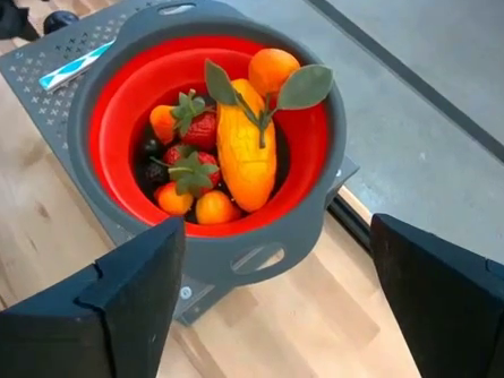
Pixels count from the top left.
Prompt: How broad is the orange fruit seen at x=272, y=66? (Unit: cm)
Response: I'd say 3.6 cm.

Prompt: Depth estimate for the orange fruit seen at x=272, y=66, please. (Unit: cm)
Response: Roughly 28.2 cm from the viewpoint.

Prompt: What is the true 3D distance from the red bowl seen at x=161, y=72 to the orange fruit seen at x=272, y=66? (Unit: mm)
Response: The distance is about 102 mm.

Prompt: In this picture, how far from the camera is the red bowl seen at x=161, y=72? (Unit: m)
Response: That's 0.321 m.

